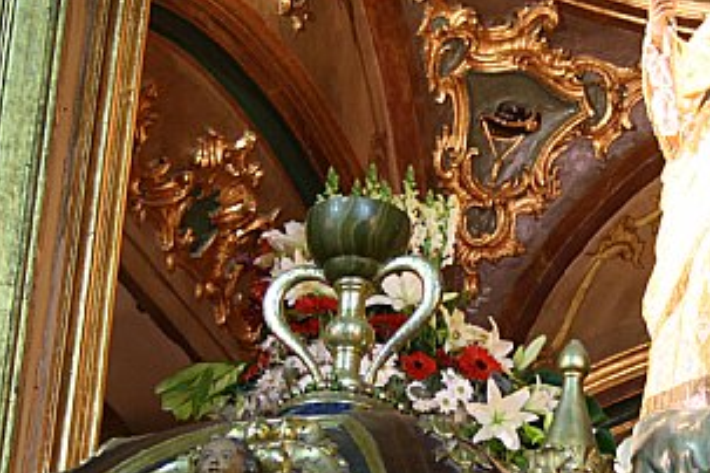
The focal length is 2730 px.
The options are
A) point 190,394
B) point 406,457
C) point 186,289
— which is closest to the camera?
point 406,457

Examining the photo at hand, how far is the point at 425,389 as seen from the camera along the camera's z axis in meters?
3.76

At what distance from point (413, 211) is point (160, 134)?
6.49ft

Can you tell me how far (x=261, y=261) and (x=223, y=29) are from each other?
4.58 feet

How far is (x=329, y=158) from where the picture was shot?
6.50 m

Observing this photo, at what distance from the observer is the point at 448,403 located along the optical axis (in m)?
3.74

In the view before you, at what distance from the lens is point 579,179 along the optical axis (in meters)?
7.00

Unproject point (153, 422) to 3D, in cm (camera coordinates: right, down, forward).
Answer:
(-48, 44, 648)

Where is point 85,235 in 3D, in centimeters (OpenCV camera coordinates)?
(-39, 0, 396)

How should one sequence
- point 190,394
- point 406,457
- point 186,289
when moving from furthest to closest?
point 186,289 → point 190,394 → point 406,457

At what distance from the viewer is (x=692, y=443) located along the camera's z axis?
4.02m

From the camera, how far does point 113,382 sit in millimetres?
6347

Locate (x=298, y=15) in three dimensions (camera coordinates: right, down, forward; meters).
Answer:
(-0.13, -0.52, 6.39)

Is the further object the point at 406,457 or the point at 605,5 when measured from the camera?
the point at 605,5

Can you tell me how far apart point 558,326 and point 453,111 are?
61 cm

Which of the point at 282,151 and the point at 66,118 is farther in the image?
the point at 282,151

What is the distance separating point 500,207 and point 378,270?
4.62 m

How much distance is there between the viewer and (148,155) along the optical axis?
6181 mm

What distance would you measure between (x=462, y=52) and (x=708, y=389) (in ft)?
8.33

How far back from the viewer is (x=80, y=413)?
3.85 m

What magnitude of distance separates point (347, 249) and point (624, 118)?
470 centimetres

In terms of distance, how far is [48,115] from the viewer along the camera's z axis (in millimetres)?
3678
